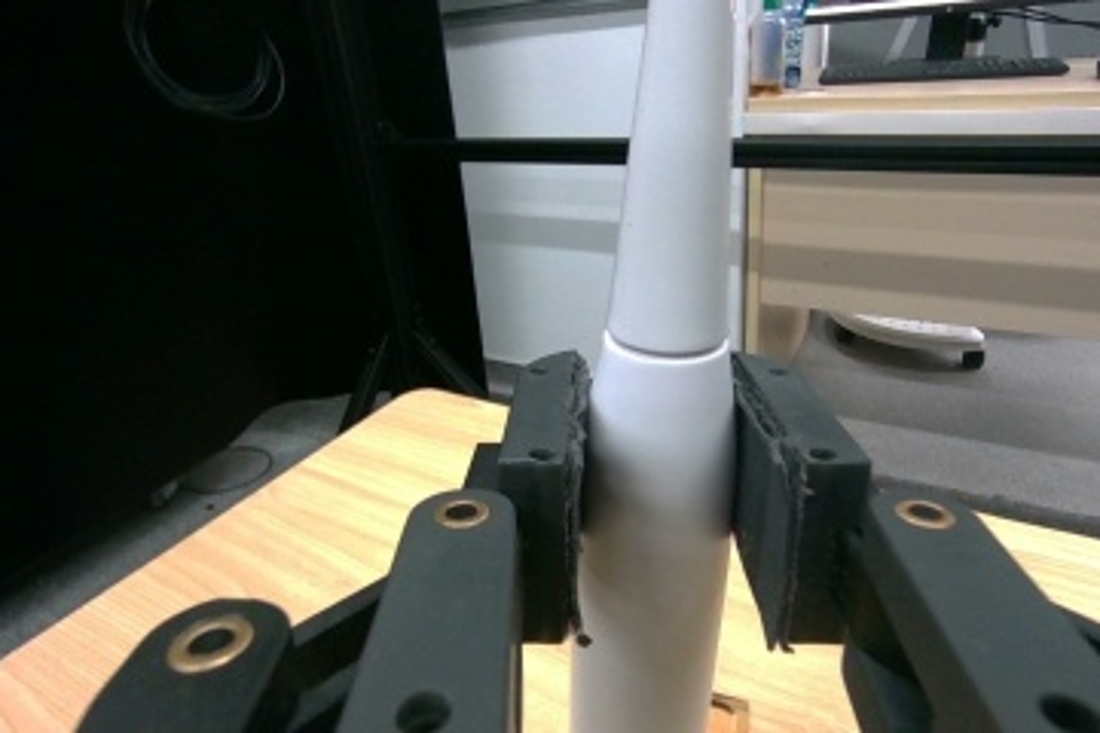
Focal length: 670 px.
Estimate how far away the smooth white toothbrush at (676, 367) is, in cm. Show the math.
Real span ~ 1.8 cm
Opposite edges: (597, 363), (728, 371)
Apparent span = sqrt((728 - 597)**2 + (371 - 363)**2) = 131 px
Depth = focal length * real span / apparent span = 670 * 1.8 / 131 = 9.2 cm
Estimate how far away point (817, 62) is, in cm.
169.2
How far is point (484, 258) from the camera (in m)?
1.66
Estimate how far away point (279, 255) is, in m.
1.36
